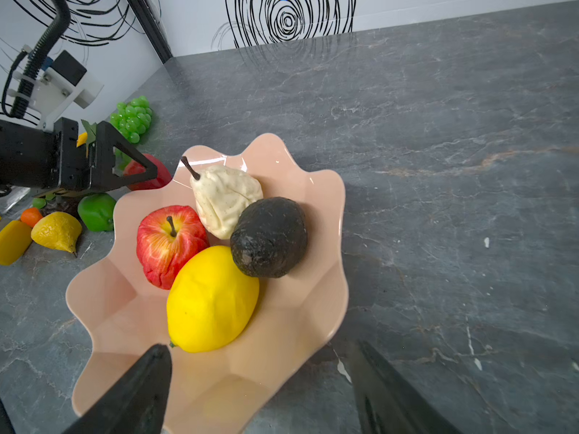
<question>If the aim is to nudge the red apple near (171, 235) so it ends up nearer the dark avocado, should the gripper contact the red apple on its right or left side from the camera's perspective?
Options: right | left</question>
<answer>left</answer>
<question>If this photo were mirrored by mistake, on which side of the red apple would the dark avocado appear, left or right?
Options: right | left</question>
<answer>left</answer>
